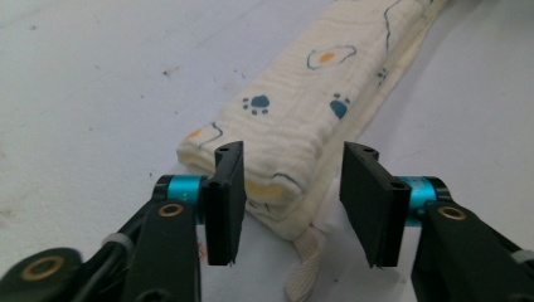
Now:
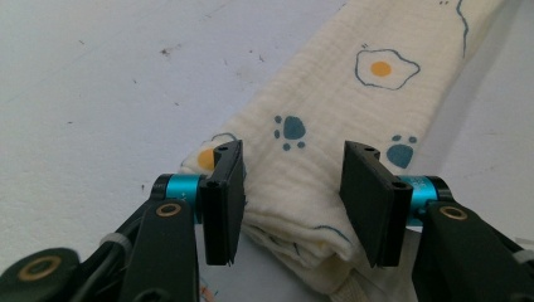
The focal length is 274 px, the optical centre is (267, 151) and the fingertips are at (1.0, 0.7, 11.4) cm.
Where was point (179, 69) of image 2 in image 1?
[177, 86]
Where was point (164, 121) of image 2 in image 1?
[166, 126]
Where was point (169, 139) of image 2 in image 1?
[171, 138]
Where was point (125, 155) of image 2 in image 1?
[136, 152]
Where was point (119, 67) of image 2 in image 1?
[128, 86]
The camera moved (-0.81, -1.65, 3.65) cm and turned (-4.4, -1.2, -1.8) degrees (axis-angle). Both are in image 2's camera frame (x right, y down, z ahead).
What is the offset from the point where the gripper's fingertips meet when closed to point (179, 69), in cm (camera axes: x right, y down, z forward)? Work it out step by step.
Match in image 1: (177, 86)
Lens distortion: small
Corrected for the turn = (177, 86) rotated by (4.4, 1.2, 1.8) degrees = (184, 61)
Parallax in y = 61 - 69 = -8 px, too small to triangulate
Depth ~ 15.7 cm
Right of the camera = (x - centre x) * depth / focal length = (179 - 267) * 15.7 / 274 = -5.0 cm
Down from the camera = (y - centre y) * depth / focal length = (69 - 151) * 15.7 / 274 = -4.7 cm
From the fingertips = (right, down, depth) - fingertips = (-5.0, -4.7, 15.7) - (1.0, 0.7, 11.4) = (-6.0, -5.4, 4.3) cm
If I closed now, would that point be between the fingertips? no
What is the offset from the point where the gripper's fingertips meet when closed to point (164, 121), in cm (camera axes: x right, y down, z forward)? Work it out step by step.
Match in image 1: (166, 126)
Lens distortion: small
Corrected for the turn = (166, 126) rotated by (4.4, 1.2, 1.8) degrees = (173, 102)
Parallax in y = 102 - 121 = -19 px
Pixels from centre = 102 - 151 = -49 px
Depth = (focal length * move down - pixels from centre * move ahead) / parallax = (274 * (-1.65) - (-49) * 3.65) / (-19) = (-452.1 - (-178.85)) / (-19) = -273.25 / (-19) = 14.4 cm
Right of the camera = (x - centre x) * depth / focal length = (164 - 267) * 14.4 / 274 = -5.4 cm
Down from the camera = (y - centre y) * depth / focal length = (121 - 151) * 14.4 / 274 = -1.6 cm
From the fingertips = (right, down, depth) - fingertips = (-5.4, -1.6, 14.4) - (1.0, 0.7, 11.4) = (-6.4, -2.3, 3.0) cm
If I closed now, would that point be between the fingertips? no
